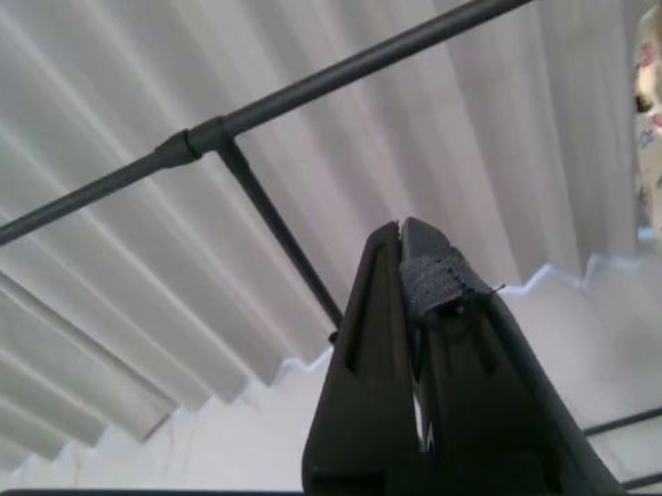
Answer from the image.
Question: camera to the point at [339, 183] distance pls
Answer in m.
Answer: 1.26 m

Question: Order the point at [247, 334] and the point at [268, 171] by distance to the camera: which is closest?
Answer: The point at [268, 171]

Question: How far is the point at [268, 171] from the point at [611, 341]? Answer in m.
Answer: 1.10 m

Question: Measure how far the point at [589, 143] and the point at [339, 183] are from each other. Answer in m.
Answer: 0.70 m

